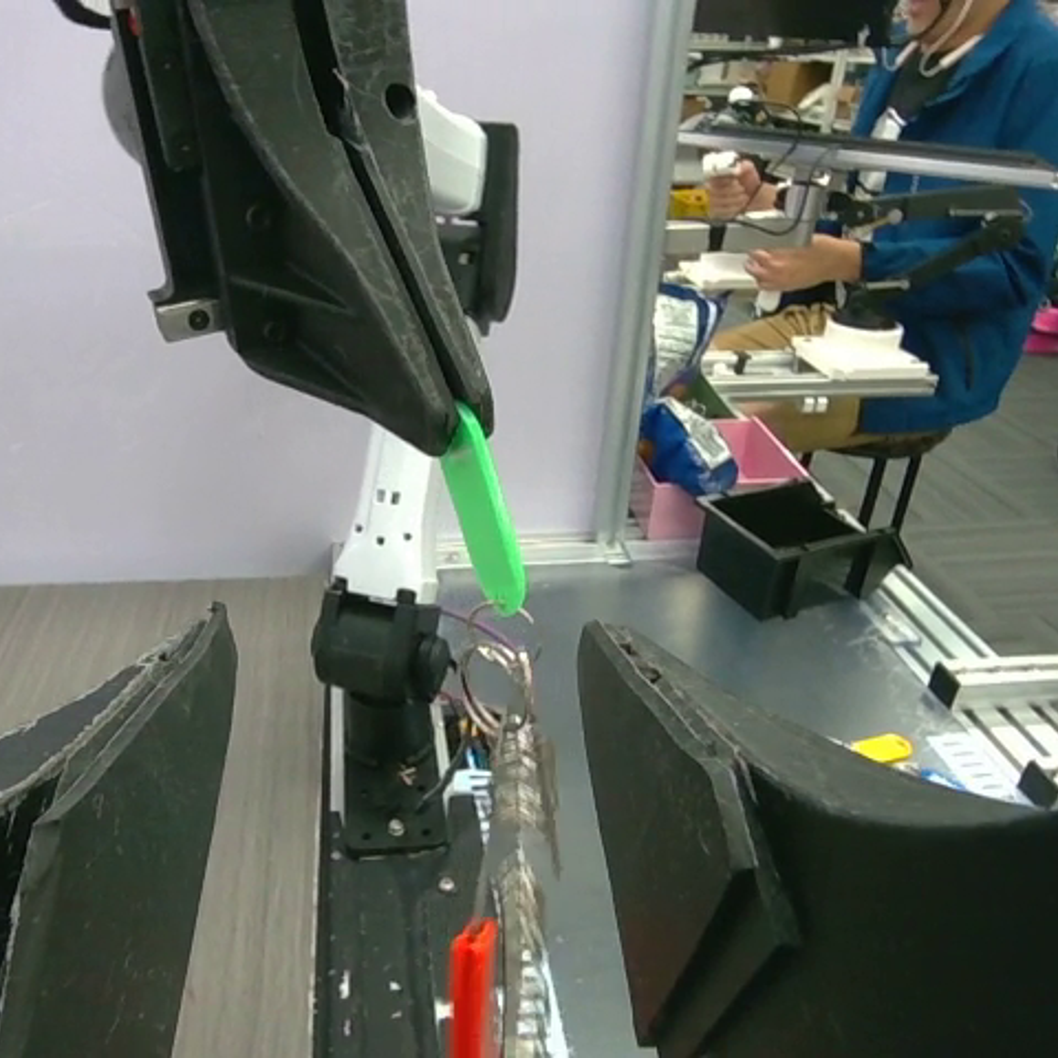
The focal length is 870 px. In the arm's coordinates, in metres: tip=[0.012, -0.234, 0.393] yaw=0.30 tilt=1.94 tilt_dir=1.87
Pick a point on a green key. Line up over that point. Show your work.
Green key: at (468, 468)
Going straight down, the gripper lands: below the picture
Offset right in the picture ≈ 0.012 m
Offset up in the picture ≈ 0.046 m
Picture right, in the arm's axes = (cos(yaw), sin(yaw)) = (cos(0.30), sin(0.30)) = (0.955, 0.296)
Picture up, in the arm's axes = (-sin(yaw), cos(yaw)) = (-0.296, 0.955)
Move = offset right * picture right + offset up * picture up = 0.012 * (0.955, 0.296) + 0.046 * (-0.296, 0.955) = (-0.002, 0.047) m
Target = tip + move = (0.012, -0.234) + (-0.002, 0.047) = (0.010, -0.187) m
Length of the move = sqrt((-0.002)^2 + 0.047^2) = 0.047 m
Lined up before moving (within 0.02 m)? 0.047 >= 0.02, so no
